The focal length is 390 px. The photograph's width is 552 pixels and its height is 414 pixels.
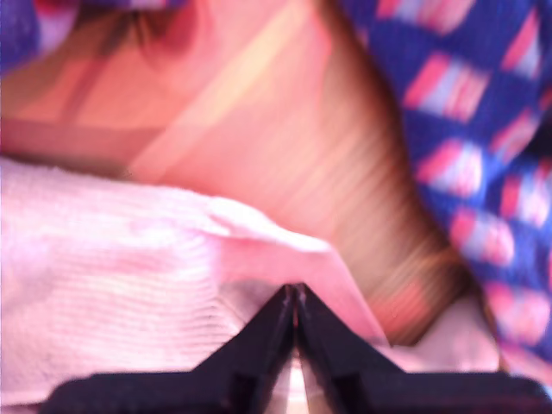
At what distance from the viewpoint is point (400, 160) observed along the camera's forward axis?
137mm

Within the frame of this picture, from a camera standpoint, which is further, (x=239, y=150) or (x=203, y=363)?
(x=239, y=150)

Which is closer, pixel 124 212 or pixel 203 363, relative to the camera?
pixel 203 363

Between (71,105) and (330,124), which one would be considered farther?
(330,124)

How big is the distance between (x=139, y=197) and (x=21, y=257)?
3.4 cm

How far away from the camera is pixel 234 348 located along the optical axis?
89mm

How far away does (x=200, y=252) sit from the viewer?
11.5cm

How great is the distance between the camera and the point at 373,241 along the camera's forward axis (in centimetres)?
14.2

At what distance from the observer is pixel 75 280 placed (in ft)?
0.355

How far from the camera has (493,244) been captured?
125mm

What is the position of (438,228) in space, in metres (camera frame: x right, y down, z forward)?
(0.059, 0.006, 0.149)

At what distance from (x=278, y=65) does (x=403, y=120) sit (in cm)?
4.3

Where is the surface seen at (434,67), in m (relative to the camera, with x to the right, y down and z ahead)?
(0.042, -0.040, 0.108)

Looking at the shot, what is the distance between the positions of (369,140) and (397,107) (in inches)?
0.56

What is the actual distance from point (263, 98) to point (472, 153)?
0.066 m

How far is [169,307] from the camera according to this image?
117mm

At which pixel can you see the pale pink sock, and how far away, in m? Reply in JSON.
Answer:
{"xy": [113, 285], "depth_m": 0.111}

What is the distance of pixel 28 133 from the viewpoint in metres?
0.105
